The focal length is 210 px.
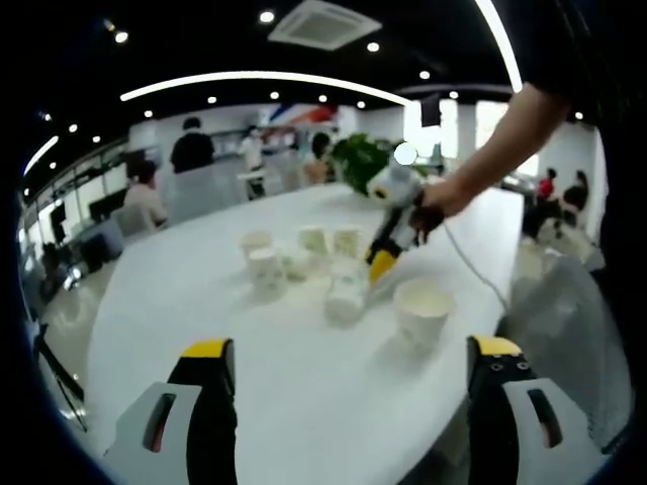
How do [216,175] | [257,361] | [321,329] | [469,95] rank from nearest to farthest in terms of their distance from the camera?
1. [257,361]
2. [321,329]
3. [216,175]
4. [469,95]

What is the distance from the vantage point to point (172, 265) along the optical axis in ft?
1.574

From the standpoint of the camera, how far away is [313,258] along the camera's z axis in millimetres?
441

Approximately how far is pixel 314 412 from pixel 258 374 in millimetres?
90

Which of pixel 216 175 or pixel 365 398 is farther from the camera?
pixel 216 175

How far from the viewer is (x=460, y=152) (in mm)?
4461

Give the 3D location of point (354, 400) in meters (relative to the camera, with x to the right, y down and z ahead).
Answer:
(0.009, 0.170, 0.198)

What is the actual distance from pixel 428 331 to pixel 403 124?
5.947 metres

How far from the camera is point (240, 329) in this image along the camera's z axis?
11.55 inches

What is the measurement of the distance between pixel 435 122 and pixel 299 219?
185.2 cm

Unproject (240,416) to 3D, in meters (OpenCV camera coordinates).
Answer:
(-0.120, 0.190, 0.166)

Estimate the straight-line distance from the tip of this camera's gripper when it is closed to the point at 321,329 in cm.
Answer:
19.2

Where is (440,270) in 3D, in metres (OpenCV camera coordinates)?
(0.201, 0.046, 0.429)

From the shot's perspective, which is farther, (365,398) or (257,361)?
(257,361)

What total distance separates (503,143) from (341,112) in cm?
623.6

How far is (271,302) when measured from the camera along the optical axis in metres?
0.357

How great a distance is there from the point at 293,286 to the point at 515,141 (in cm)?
47.3

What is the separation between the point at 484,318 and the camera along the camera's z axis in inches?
11.40

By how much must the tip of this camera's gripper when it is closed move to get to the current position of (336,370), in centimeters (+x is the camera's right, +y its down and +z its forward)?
(-1.0, 10.0, 11.3)

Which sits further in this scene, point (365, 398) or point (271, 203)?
point (271, 203)

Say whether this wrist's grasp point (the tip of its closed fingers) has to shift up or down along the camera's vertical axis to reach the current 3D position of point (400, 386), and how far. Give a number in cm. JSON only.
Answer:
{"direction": "down", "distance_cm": 11.1}

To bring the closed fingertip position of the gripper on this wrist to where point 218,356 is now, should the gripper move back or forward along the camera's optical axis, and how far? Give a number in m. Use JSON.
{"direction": "back", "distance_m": 0.045}

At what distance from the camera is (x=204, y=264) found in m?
0.482

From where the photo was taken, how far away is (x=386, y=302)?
351mm

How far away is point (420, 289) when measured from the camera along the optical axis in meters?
0.244

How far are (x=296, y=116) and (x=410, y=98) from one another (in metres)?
2.976

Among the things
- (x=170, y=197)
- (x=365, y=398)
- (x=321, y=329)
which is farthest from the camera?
(x=170, y=197)
